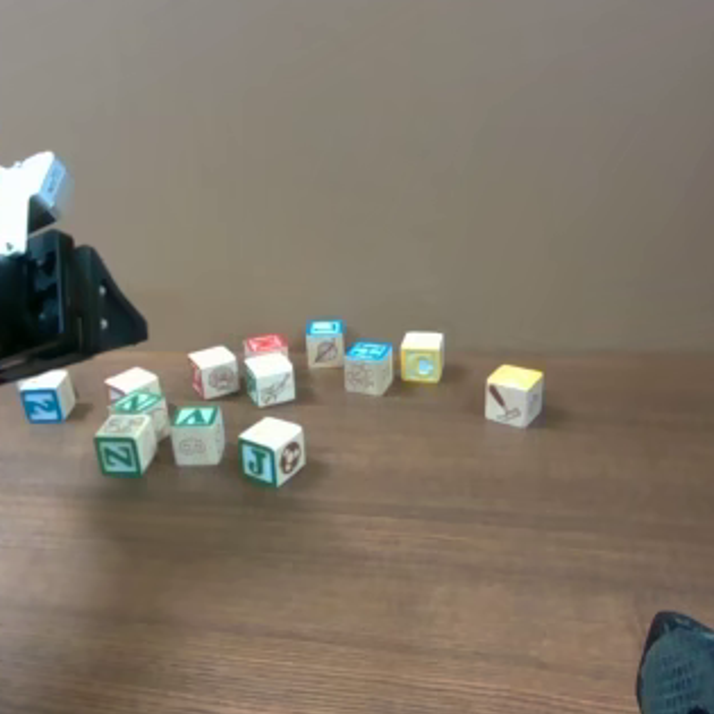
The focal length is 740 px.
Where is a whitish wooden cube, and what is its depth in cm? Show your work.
Pixel: (270, 445)
Endpoints: (272, 418), (272, 483)
Size in pixels = 483 - 418 = 65 px
True size ≈ 4.2 cm
Distance = focal length × true size / size in pixels = 740 × 4.2 / 65 = 47.8 cm
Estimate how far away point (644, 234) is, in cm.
55.5
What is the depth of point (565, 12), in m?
0.500
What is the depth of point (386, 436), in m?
0.508
